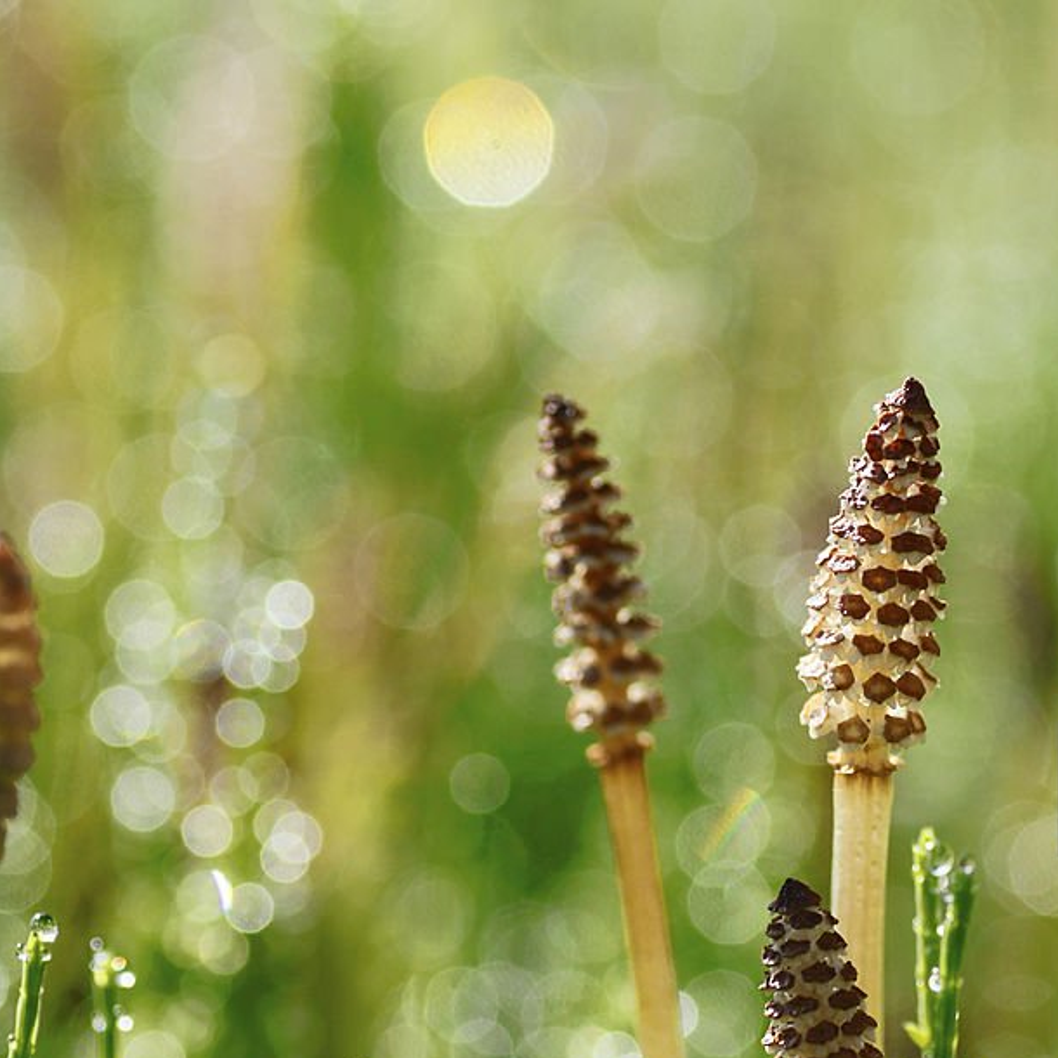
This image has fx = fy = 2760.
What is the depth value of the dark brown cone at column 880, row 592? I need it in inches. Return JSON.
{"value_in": 8.2}
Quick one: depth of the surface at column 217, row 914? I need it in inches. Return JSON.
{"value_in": 11.2}
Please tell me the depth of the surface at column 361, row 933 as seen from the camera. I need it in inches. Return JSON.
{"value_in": 11.7}
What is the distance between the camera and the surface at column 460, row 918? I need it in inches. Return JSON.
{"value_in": 12.1}
